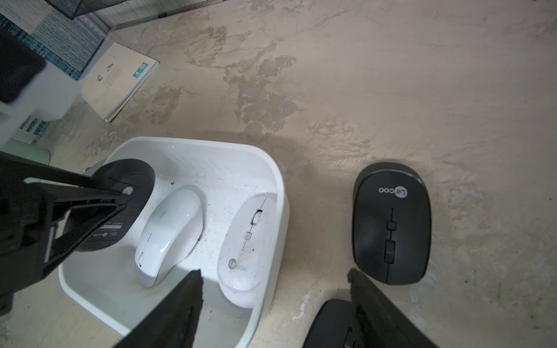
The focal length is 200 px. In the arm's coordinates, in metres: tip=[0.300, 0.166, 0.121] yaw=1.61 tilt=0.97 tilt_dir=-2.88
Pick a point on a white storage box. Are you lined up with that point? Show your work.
White storage box: at (280, 187)
Spot straight below the gripper: (311, 281)
Error right in the picture ≈ -0.009 m
Error up in the picture ≈ 0.064 m
Picture right, in the arm's axes = (cos(yaw), sin(yaw)) = (cos(1.61), sin(1.61)) = (-0.039, 0.999)
Picture up, in the arm's axes = (-sin(yaw), cos(yaw)) = (-0.999, -0.039)
Move = error right × picture right + error up × picture up = -0.009 × (-0.039, 0.999) + 0.064 × (-0.999, -0.039) = (-0.064, -0.011) m
Target = tip + move = (0.300, 0.166) + (-0.064, -0.011) = (0.236, 0.155) m
Distance to move = √((-0.064)² + (-0.011)²) = 0.065 m
Lined up (within 0.02 m)? 0.065 ≥ 0.02, so no
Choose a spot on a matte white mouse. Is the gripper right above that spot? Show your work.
Matte white mouse: at (249, 246)
Spot straight below the gripper: (311, 281)
Error right in the picture ≈ -0.051 m
Error up in the picture ≈ 0.027 m
Picture right, in the arm's axes = (cos(yaw), sin(yaw)) = (cos(1.61), sin(1.61)) = (-0.039, 0.999)
Picture up, in the arm's axes = (-sin(yaw), cos(yaw)) = (-0.999, -0.039)
Move = error right × picture right + error up × picture up = -0.051 × (-0.039, 0.999) + 0.027 × (-0.999, -0.039) = (-0.025, -0.052) m
Target = tip + move = (0.300, 0.166) + (-0.025, -0.052) = (0.275, 0.114) m
Distance to move = √((-0.025)² + (-0.052)²) = 0.058 m
Lined up (within 0.02 m)? 0.058 ≥ 0.02, so no
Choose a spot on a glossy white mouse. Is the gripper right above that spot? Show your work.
Glossy white mouse: at (172, 235)
Spot straight below the gripper: (311, 281)
Error right in the picture ≈ -0.151 m
Error up in the picture ≈ 0.043 m
Picture right, in the arm's axes = (cos(yaw), sin(yaw)) = (cos(1.61), sin(1.61)) = (-0.039, 0.999)
Picture up, in the arm's axes = (-sin(yaw), cos(yaw)) = (-0.999, -0.039)
Move = error right × picture right + error up × picture up = -0.151 × (-0.039, 0.999) + 0.043 × (-0.999, -0.039) = (-0.037, -0.153) m
Target = tip + move = (0.300, 0.166) + (-0.037, -0.153) = (0.263, 0.013) m
Distance to move = √((-0.037)² + (-0.153)²) = 0.157 m
Lined up (within 0.02 m)? 0.157 ≥ 0.02, so no
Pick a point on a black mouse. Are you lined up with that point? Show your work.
Black mouse: at (139, 180)
Spot straight below the gripper: (311, 281)
Error right in the picture ≈ -0.159 m
Error up in the picture ≈ 0.086 m
Picture right, in the arm's axes = (cos(yaw), sin(yaw)) = (cos(1.61), sin(1.61)) = (-0.039, 0.999)
Picture up, in the arm's axes = (-sin(yaw), cos(yaw)) = (-0.999, -0.039)
Move = error right × picture right + error up × picture up = -0.159 × (-0.039, 0.999) + 0.086 × (-0.999, -0.039) = (-0.080, -0.162) m
Target = tip + move = (0.300, 0.166) + (-0.080, -0.162) = (0.220, 0.004) m
Distance to move = √((-0.080)² + (-0.162)²) = 0.181 m
Lined up (within 0.02 m)? 0.181 ≥ 0.02, so no
